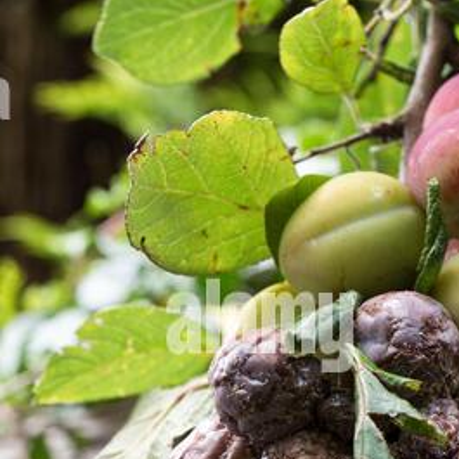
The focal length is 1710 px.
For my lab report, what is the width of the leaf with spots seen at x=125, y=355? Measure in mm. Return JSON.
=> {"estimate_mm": 36}
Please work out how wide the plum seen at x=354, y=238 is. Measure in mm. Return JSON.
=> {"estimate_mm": 40}
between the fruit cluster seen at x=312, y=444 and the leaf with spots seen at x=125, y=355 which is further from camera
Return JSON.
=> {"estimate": "leaf with spots"}
